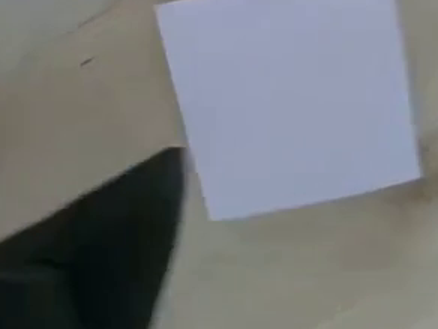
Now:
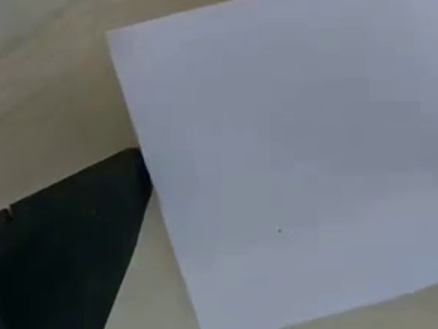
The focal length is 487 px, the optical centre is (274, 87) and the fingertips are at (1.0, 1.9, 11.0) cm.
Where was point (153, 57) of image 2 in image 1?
[186, 24]
